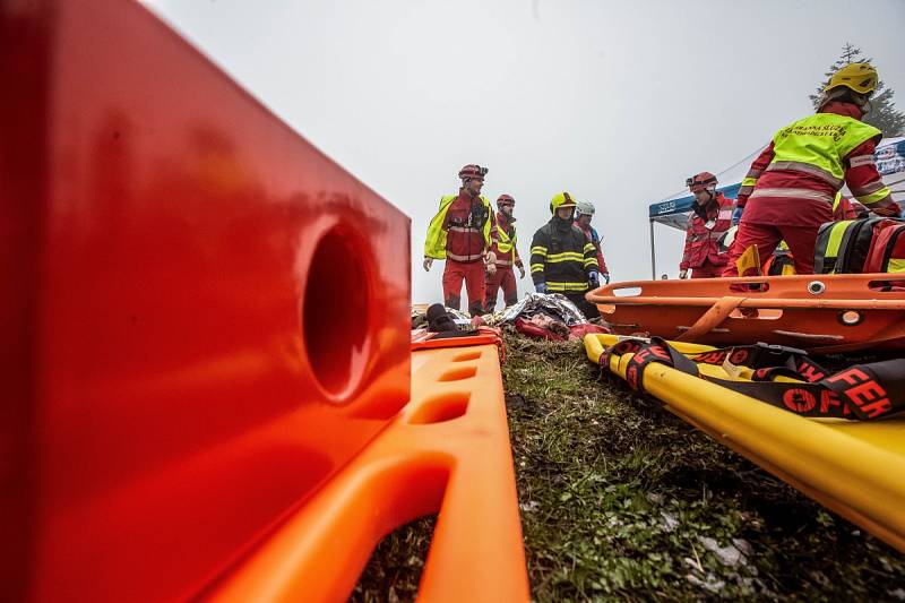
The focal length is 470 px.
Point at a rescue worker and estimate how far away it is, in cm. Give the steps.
Location: (464, 241)
Edge pixels: (457, 309), (468, 164)
Size in pixels = √((468 - 457)² + (309 - 164)²) = 145 px
True size ≈ 144.4 cm
Distance = focal length · true size / size in pixels = 470 · 144.4 / 145 = 468.1 cm
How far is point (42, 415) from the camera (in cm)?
63.3
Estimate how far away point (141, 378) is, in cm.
68.4
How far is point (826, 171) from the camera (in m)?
2.62
